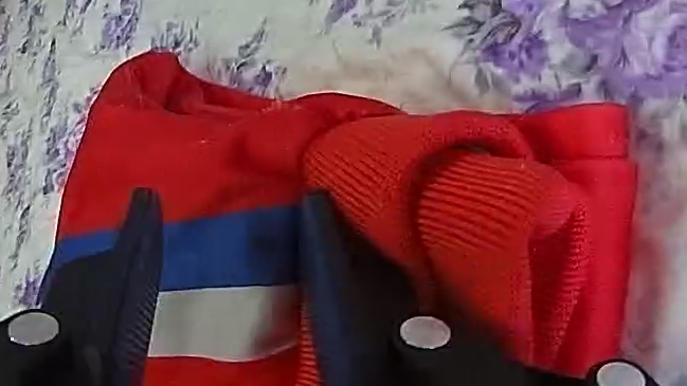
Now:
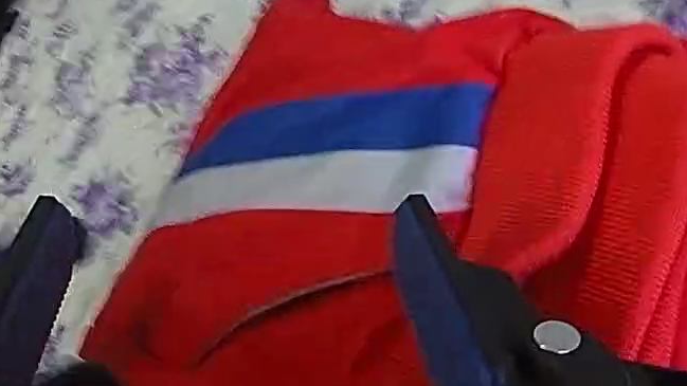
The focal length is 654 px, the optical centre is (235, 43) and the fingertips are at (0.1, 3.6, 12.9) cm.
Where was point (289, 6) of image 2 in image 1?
[105, 99]
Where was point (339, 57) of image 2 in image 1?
[151, 158]
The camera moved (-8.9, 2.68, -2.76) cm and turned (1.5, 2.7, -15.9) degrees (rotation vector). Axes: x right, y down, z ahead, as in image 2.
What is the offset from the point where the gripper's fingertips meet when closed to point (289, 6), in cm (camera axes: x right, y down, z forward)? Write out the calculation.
Same point in image 1: (105, 99)
Lens distortion: small
With the camera's turn undone = (105, 99) rotated by (-1.5, -2.7, 15.9) degrees = (60, 74)
Disparity in x = 60 - 289 = -229 px
Pixels from centre = 60 - 235 = -175 px
Depth = (focal length × move right - pixels from centre × move ahead) / disparity = (654 × (-8.9) - (-175) × (-2.76)) / (-229) = (-5820.6 - 483) / (-229) = -6303.6 / (-229) = 27.5 cm
Right of the camera = (x - centre x) × depth / focal length = (289 - 235) × 27.5 / 654 = 2.3 cm
Down from the camera = (y - centre y) × depth / focal length = (6 - 43) × 27.5 / 654 = -1.6 cm
From the fingertips = (right, down, depth) - fingertips = (2.3, -1.6, 27.5) - (0.1, 3.6, 12.9) = (2.2, -5.2, 14.6) cm
If I closed now, would that point be between the fingertips? no
